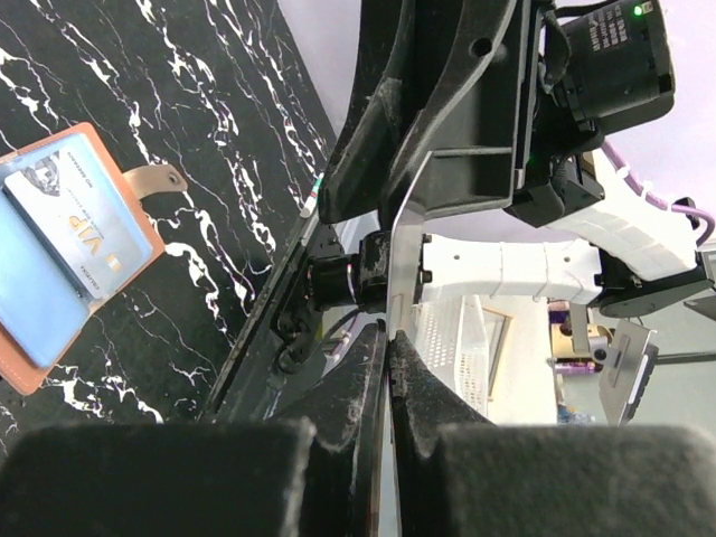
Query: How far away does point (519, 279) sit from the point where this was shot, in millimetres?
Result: About 507 mm.
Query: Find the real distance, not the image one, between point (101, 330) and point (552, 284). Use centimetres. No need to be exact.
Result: About 42 cm.
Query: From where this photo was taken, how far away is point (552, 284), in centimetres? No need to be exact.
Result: About 50 cm.
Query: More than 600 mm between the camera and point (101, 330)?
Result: No.
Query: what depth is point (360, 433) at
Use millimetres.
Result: About 69 mm.
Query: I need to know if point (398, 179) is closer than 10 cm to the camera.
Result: No.
